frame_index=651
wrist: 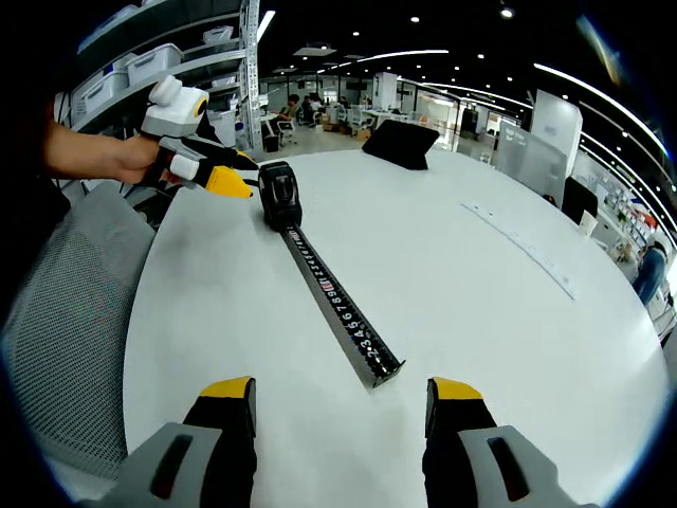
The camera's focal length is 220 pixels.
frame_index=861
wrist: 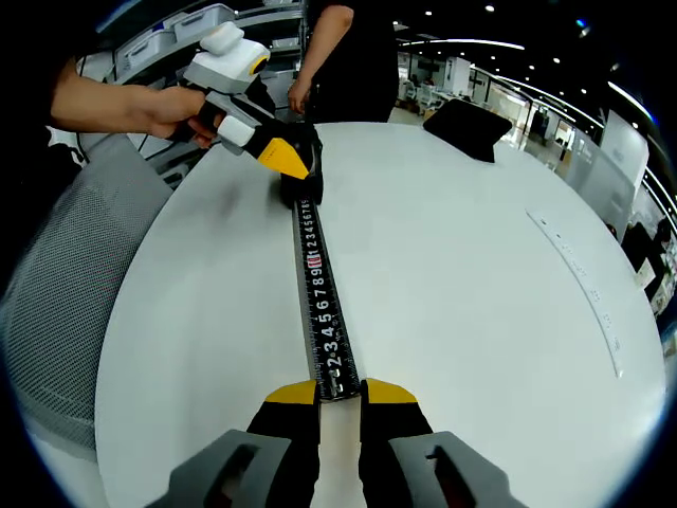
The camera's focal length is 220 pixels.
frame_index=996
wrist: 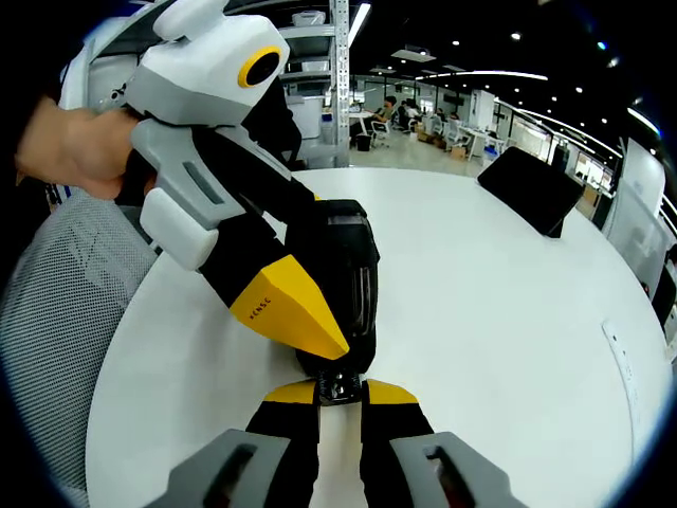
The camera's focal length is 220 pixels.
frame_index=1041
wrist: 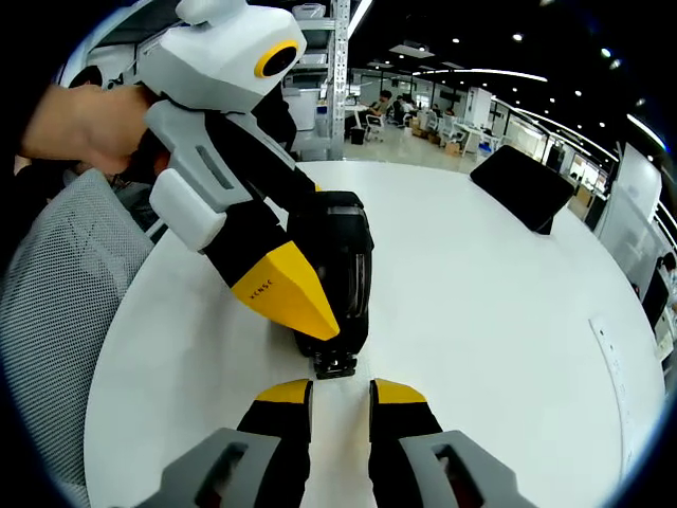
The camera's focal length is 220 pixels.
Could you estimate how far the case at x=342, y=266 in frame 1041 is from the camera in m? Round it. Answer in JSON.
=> {"estimate_m": 0.10}
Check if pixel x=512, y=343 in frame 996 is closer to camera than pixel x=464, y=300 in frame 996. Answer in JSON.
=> {"estimate": true}
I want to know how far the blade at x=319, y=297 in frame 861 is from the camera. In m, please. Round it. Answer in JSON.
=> {"estimate_m": 0.15}
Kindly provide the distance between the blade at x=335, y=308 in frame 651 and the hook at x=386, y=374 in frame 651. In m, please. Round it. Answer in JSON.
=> {"estimate_m": 0.07}
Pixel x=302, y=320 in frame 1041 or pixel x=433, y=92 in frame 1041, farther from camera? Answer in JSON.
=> {"estimate": "pixel x=433, y=92 in frame 1041"}
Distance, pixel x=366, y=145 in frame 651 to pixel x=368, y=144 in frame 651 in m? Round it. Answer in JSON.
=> {"estimate_m": 0.01}
